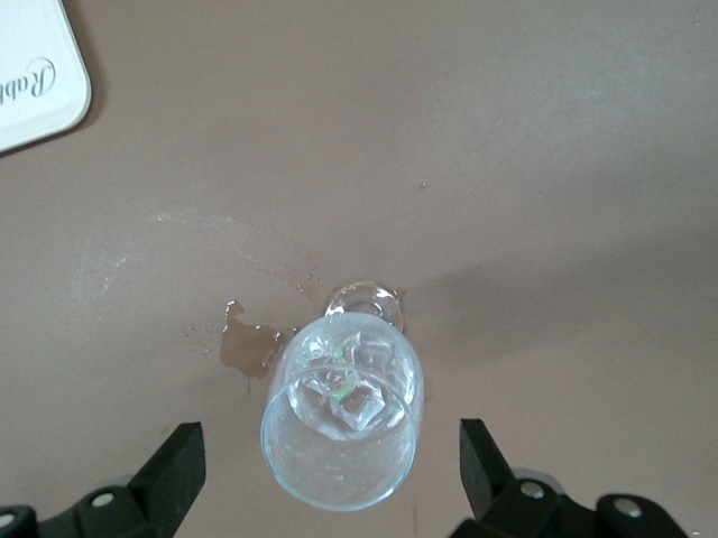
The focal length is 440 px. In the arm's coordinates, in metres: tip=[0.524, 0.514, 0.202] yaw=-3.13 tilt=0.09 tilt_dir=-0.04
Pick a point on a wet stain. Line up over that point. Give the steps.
Wet stain: at (250, 348)
Spot straight below the gripper: (352, 365)
Gap right in the picture ≈ -0.104 m
Gap up in the picture ≈ -0.030 m (as if seen from straight overhead; perspective puts the point's pixel above the landing spot)
Picture right, in the arm's axes = (cos(yaw), sin(yaw)) = (cos(-3.13), sin(-3.13)) = (-1.000, -0.012)
Picture up, in the arm's axes = (-sin(yaw), cos(yaw)) = (0.012, -1.000)
Move = gap right × picture right + gap up × picture up = -0.104 × (-1.000, -0.012) + (-0.030) × (0.012, -1.000) = (0.104, 0.031) m
Target = tip + move = (0.524, 0.514) + (0.104, 0.031) = (0.628, 0.545) m
Distance to move = √(0.104² + 0.031²) = 0.109 m
Already lined up (within 0.02 m)? 0.109 ≥ 0.02, so no
